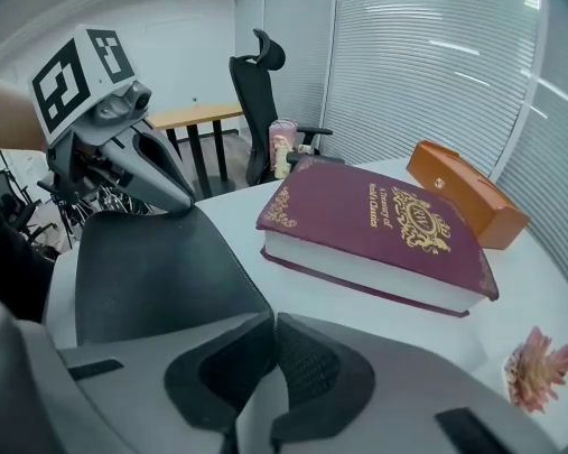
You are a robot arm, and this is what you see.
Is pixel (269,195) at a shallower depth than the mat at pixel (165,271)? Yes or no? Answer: No
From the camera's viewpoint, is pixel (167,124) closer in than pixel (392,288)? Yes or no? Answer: No
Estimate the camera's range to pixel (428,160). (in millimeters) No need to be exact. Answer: It's about 273 mm away.
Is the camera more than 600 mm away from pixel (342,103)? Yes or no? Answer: Yes
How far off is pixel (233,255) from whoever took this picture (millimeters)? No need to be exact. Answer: Pixel (233,255) sits about 152 mm away.
